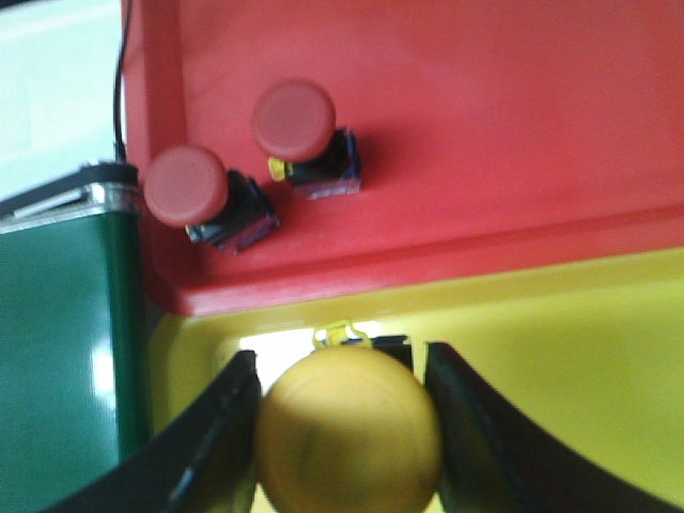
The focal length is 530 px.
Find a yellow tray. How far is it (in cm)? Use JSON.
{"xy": [578, 342], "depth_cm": 25.9}
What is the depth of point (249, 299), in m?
0.261
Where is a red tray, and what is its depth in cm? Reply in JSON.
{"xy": [518, 125], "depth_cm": 28.6}
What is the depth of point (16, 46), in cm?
36.0
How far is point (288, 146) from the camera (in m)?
0.230
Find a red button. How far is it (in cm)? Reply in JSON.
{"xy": [186, 184], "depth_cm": 23.0}
